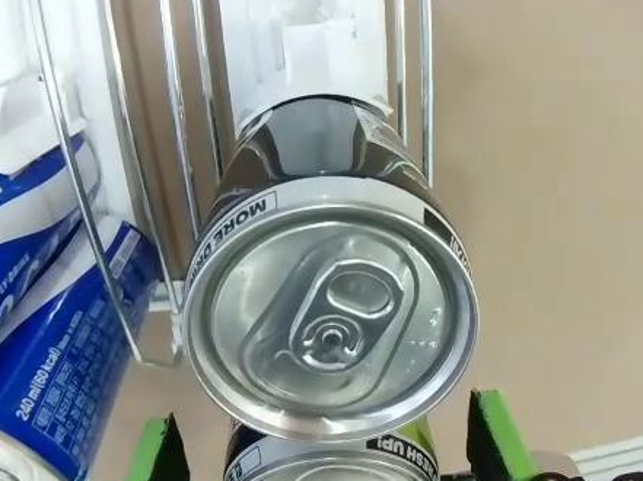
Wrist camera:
Does the camera see the spot at (299, 217) at a greater distance than the spot at (611, 185)?
[A] No
[B] Yes
=> [A]
Estimate the distance from the camera to the spot at (229, 235).
[A] 4.4 cm
[B] 8.6 cm
=> [B]
Where along the depth axis is the spot at (327, 247), counting from the camera?
[A] 13.6 cm
[B] 8.8 cm
[C] 5.7 cm
=> [B]
Depth to the spot at (159, 314), please.
[A] 26.5 cm
[B] 47.3 cm
[C] 14.9 cm
[D] 84.5 cm
=> [A]
